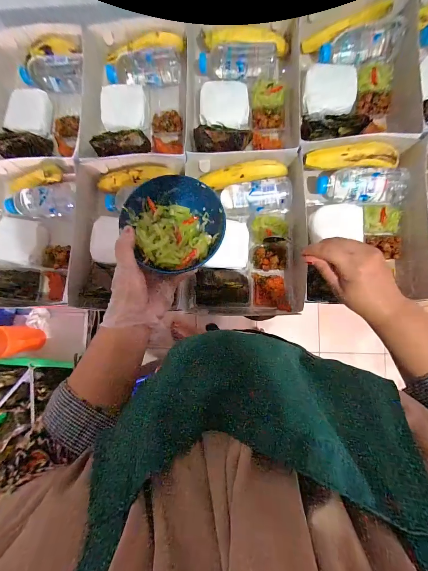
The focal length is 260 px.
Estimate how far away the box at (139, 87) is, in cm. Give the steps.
Opposite edges: (136, 18), (135, 154)
Physical span: about 27.1 cm
Apparent span = sqrt((136 - 135)^2 + (154 - 18)^2) = 136 px
Distance = focal length * physical span / apparent span = 260 * 27.1 / 136 = 51.8 cm
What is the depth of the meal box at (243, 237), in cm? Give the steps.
Opposite edges: (246, 151), (246, 316)
Physical span: about 30.7 cm
Apparent span = 316 - 151 = 165 px
Distance = focal length * physical span / apparent span = 260 * 30.7 / 165 = 48.4 cm
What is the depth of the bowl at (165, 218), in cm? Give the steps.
Opposite edges: (119, 224), (226, 224)
Physical span: about 15.1 cm
Apparent span = 226 - 119 = 107 px
Distance = focal length * physical span / apparent span = 260 * 15.1 / 107 = 36.7 cm
